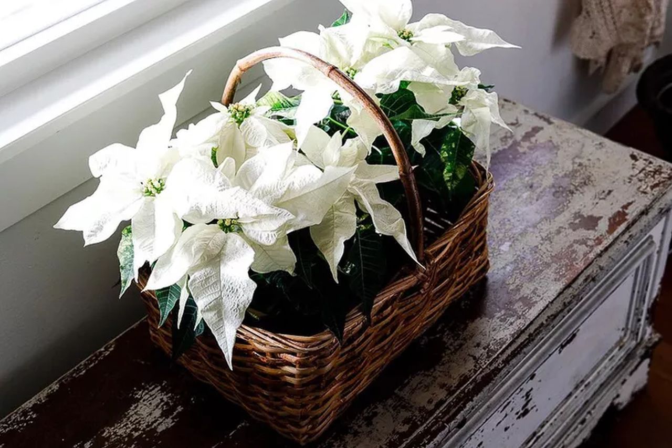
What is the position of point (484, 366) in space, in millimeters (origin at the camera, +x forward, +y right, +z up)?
(873, 164, -158)

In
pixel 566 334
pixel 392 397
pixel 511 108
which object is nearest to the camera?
pixel 392 397

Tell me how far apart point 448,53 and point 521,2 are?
0.70 m

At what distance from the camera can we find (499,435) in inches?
39.2

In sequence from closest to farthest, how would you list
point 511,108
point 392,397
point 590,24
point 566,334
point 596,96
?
point 392,397 < point 566,334 < point 511,108 < point 590,24 < point 596,96

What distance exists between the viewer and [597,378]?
3.99 feet

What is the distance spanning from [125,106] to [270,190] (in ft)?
1.01

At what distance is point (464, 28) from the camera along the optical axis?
799 mm

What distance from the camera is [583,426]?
49.0 inches

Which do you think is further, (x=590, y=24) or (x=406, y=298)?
(x=590, y=24)

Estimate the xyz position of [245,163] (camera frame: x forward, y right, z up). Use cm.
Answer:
(67, -8, 5)

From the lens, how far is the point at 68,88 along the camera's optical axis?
848 mm

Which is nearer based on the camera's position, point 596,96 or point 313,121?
point 313,121

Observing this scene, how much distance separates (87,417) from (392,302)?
0.37m

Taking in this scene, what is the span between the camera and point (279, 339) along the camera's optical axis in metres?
0.71

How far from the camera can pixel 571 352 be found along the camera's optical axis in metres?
1.09

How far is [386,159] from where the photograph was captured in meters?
0.78

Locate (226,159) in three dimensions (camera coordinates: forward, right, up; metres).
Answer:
(0.68, -0.09, 0.06)

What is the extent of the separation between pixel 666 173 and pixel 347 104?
1.88 ft

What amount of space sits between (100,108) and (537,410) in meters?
0.69

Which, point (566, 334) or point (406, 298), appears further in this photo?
point (566, 334)

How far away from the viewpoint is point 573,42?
1566mm

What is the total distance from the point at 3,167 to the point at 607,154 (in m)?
0.79
